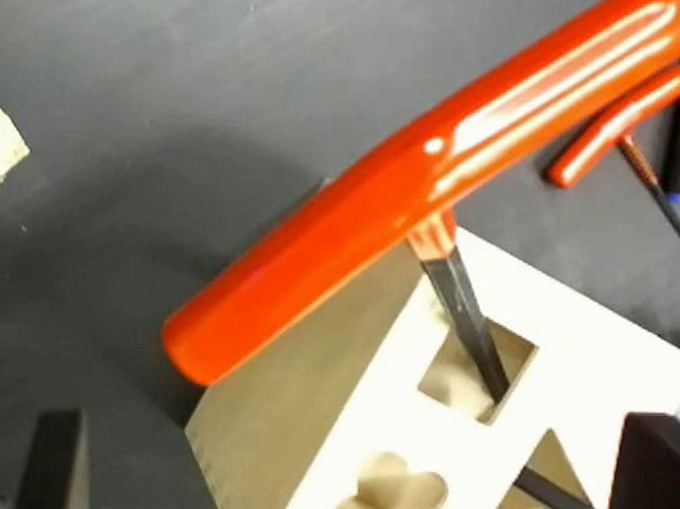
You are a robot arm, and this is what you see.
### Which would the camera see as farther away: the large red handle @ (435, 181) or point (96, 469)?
Point (96, 469).

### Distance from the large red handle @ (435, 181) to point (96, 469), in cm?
30.2 centimeters.

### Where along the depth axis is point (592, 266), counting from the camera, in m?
0.511 meters.

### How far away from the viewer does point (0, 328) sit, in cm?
42.5 centimeters.

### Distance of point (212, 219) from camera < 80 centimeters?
Yes.

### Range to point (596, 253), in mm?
511 millimeters.

